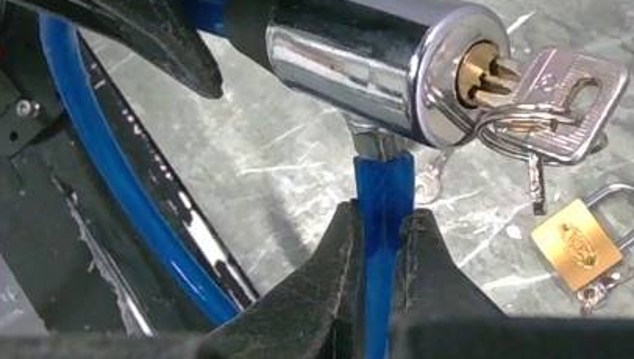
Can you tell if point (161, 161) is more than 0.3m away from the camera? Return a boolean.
true

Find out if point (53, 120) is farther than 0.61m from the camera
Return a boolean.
false

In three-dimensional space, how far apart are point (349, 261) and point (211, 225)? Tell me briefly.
The distance is about 0.307m.

